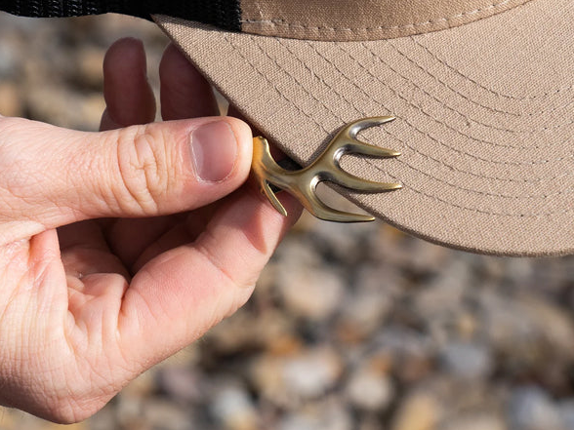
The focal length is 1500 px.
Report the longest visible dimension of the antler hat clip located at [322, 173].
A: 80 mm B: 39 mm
B
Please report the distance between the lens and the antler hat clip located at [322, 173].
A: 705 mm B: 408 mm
B
